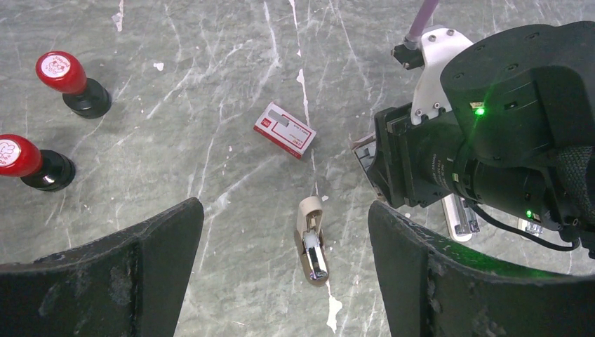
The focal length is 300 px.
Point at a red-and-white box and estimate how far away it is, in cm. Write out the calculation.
Position in the image: (278, 126)
Endpoints: (261, 114), (308, 146)
Size in pixels = √((308 − 261)² + (146 − 114)²) = 57 px
Actual size ≈ 6.9 cm
Distance = focal length × actual size ÷ size in pixels = 300 × 6.9 ÷ 57 = 36.3 cm
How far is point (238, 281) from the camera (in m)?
0.33
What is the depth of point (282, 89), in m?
0.40
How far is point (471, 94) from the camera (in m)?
0.16
